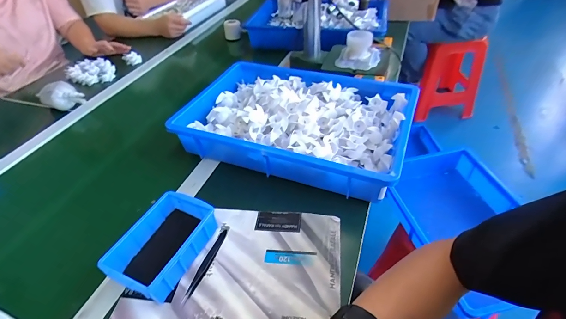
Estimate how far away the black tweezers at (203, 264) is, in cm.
44.6
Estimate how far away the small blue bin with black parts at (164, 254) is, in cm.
43.7
